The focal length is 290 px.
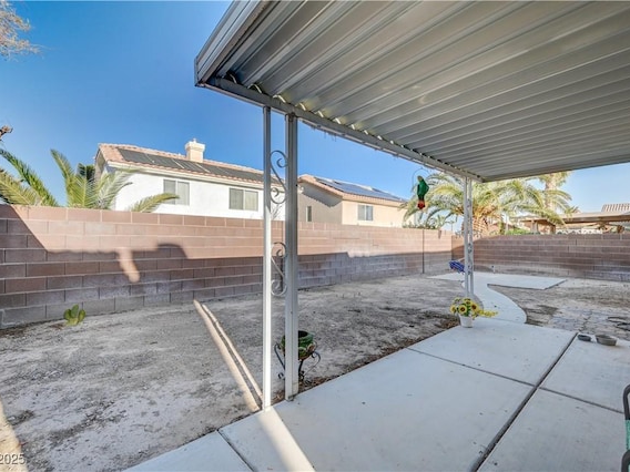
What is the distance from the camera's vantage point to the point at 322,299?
18.1 feet

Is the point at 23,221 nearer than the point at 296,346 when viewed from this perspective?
No

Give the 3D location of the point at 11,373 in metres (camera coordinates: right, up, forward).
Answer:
(-2.48, -1.13, 2.40)

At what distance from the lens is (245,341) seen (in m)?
3.22

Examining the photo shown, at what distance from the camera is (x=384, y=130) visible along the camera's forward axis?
267 centimetres

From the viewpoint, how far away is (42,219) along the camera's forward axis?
3920mm

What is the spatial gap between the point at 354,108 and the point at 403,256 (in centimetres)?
796

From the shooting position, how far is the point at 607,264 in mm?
8452

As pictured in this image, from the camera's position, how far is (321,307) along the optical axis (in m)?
4.86

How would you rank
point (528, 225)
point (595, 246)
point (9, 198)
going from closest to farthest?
point (9, 198)
point (595, 246)
point (528, 225)

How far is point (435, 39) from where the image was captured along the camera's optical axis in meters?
1.52

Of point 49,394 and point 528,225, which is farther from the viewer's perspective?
point 528,225

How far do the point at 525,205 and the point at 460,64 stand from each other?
10407 mm

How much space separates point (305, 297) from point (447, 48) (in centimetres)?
479

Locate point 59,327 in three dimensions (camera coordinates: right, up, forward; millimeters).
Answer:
(-3174, -1138, 3648)

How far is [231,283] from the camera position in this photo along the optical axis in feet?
18.7

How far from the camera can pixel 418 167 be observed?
3.81 meters

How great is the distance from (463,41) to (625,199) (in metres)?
17.5

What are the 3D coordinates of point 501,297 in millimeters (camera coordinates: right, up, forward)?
(3594, -1187, 5590)

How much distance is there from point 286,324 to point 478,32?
6.59 feet

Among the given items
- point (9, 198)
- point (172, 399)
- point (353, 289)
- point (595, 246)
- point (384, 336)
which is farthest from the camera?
point (595, 246)

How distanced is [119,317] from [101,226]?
1369 millimetres

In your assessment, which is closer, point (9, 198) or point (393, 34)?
point (393, 34)
